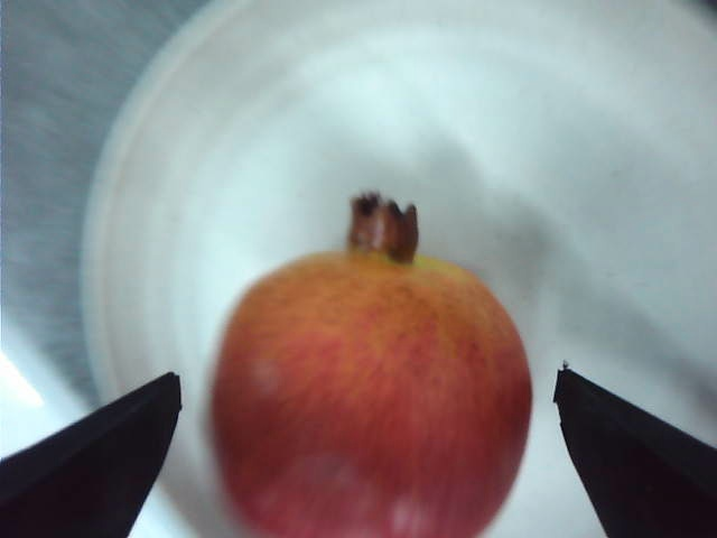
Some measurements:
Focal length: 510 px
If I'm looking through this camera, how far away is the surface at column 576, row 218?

approximately 13.7 centimetres

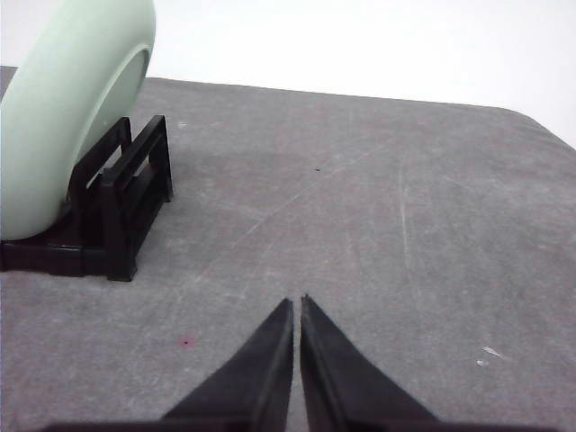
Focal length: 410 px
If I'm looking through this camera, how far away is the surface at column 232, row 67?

approximately 67.2 centimetres

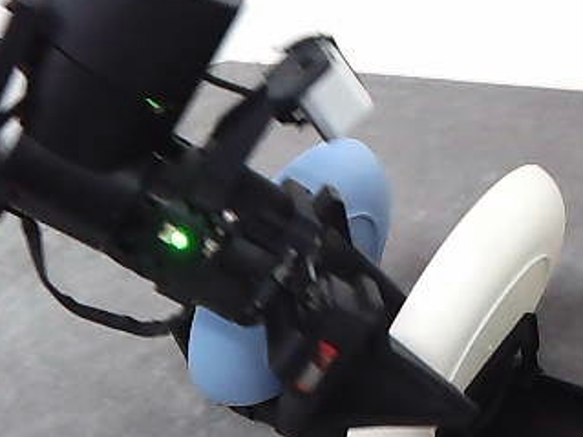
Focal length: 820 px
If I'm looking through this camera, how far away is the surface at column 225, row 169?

approximately 33.6 centimetres

